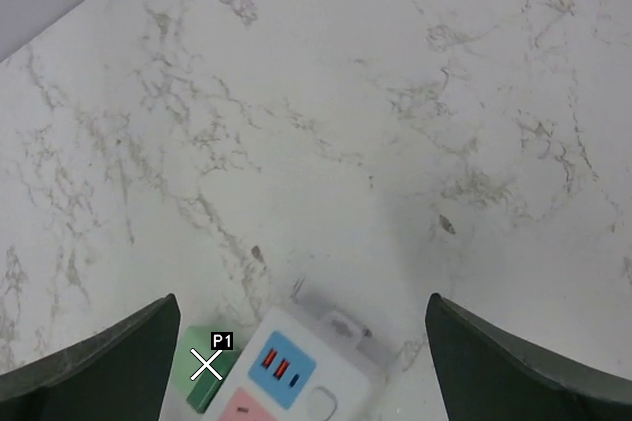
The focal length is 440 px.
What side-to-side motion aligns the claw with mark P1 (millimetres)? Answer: left: 63
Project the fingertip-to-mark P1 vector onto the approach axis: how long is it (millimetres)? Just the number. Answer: 45
